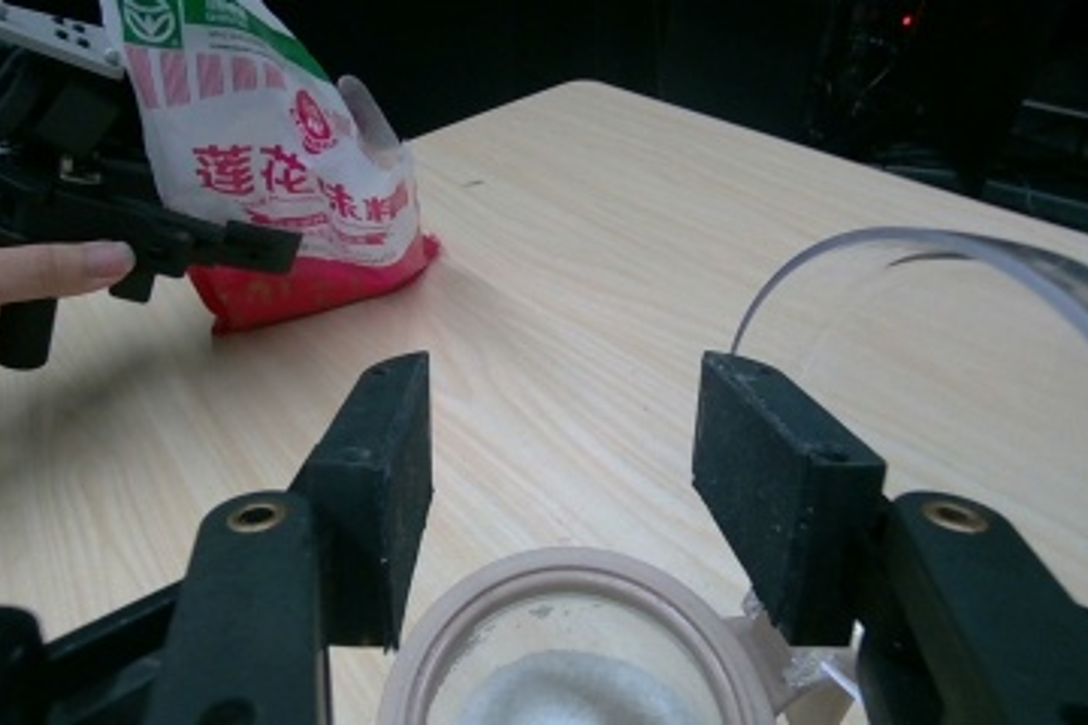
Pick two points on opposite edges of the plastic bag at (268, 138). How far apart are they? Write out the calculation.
Physical span ≈ 11.3 cm
Opposite edges: (154, 176), (372, 105)
Span in the image = √((372 - 154)² + (176 - 105)²) = 229 px
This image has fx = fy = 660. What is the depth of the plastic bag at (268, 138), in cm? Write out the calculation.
Distance from the camera = focal length · physical span / span in the image = 660 · 11.3 / 229 = 32.6 cm
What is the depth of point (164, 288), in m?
0.425
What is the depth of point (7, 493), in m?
0.306
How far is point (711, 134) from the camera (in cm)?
54.0
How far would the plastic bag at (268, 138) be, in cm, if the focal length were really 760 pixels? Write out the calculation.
Distance from the camera = focal length · physical span / span in the image = 760 · 11.3 / 229 = 37.5 cm
